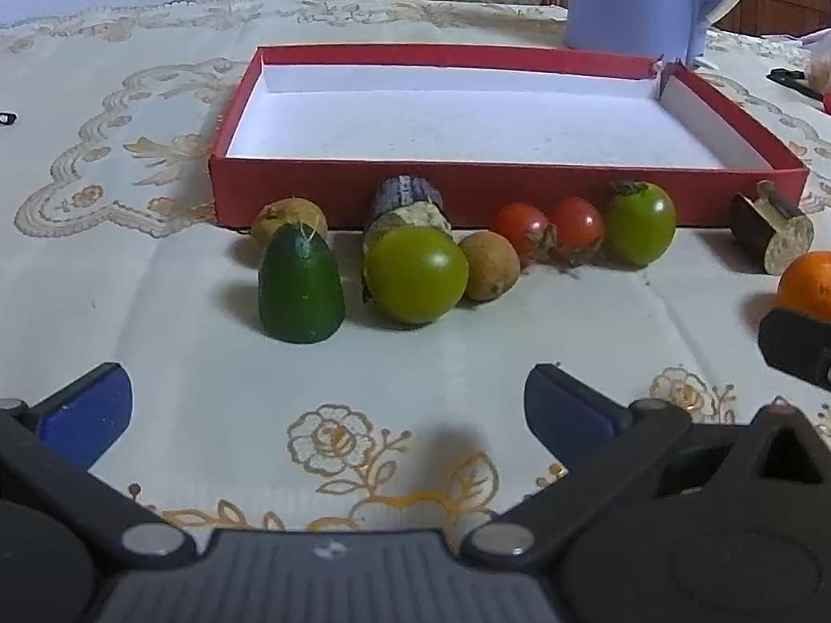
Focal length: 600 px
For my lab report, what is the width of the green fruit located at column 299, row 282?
28 mm

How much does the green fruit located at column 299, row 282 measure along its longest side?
41 mm

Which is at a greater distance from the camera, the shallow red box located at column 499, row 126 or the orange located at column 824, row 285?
the shallow red box

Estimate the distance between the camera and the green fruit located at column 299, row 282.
194 mm

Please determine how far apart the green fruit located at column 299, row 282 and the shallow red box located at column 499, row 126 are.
217 mm

